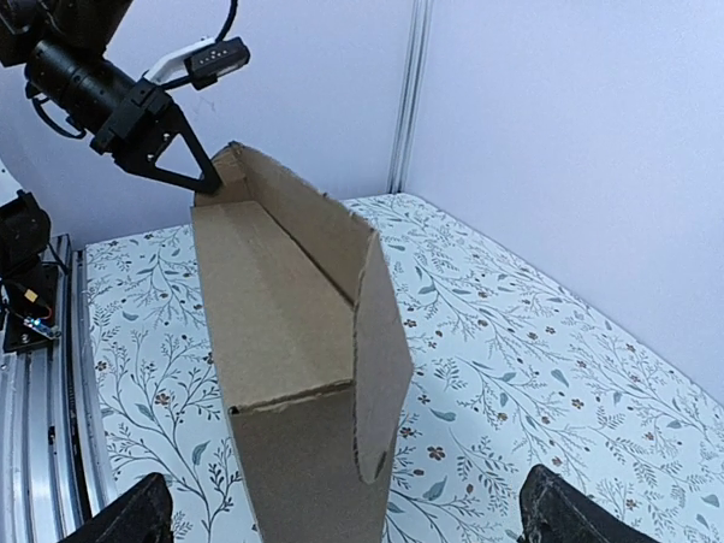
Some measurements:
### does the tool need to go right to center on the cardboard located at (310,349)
No.

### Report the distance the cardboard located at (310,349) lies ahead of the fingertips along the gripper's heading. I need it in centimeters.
6.1 cm.

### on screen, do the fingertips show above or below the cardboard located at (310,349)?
Below.

